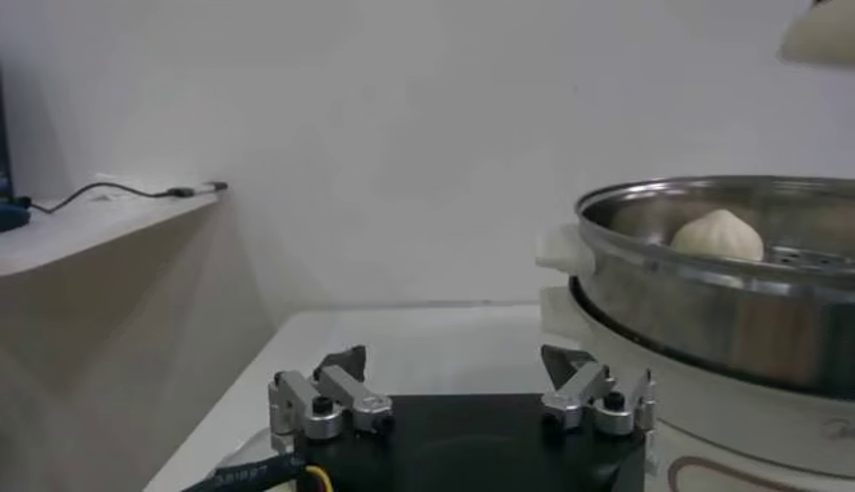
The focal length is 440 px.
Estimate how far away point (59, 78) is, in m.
0.673
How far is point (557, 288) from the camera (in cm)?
41.6
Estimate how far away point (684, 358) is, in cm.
27.2
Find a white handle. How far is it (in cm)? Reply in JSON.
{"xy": [565, 256], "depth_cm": 34.3}
